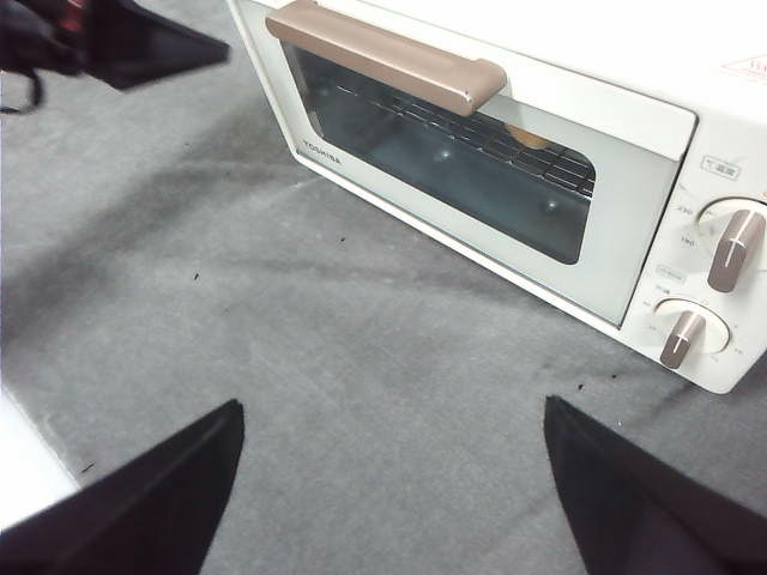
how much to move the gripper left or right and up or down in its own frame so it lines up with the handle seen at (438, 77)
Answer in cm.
1.9 cm right, then 7.2 cm up
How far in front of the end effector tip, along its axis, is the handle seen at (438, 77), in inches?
~6.1 in
